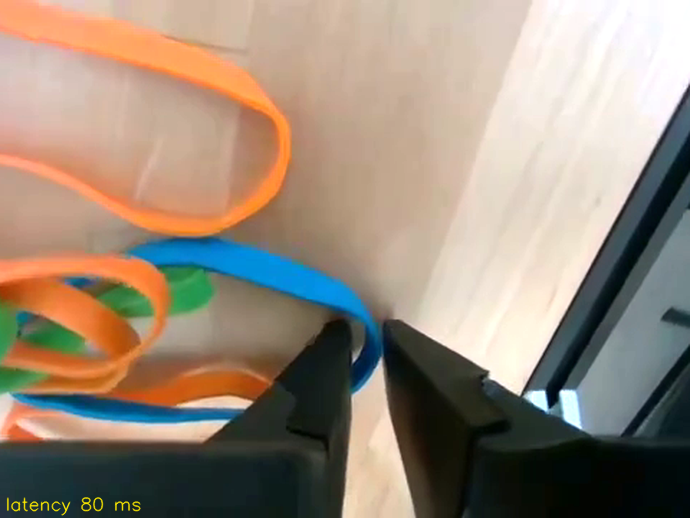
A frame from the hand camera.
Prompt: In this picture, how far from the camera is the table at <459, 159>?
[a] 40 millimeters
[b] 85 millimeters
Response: [b] 85 millimeters

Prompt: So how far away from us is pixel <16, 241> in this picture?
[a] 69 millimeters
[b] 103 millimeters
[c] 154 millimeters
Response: [a] 69 millimeters

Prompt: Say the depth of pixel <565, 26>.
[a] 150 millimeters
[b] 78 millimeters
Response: [b] 78 millimeters

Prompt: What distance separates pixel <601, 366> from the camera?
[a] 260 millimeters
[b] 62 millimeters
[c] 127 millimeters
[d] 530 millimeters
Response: [c] 127 millimeters

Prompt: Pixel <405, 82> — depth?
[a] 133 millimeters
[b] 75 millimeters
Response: [b] 75 millimeters

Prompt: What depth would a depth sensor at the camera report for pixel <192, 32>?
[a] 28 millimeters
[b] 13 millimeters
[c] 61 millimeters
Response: [c] 61 millimeters

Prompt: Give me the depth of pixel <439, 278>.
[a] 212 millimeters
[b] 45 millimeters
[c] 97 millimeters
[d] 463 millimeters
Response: [c] 97 millimeters

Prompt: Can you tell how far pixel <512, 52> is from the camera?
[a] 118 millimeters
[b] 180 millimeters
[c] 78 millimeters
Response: [c] 78 millimeters

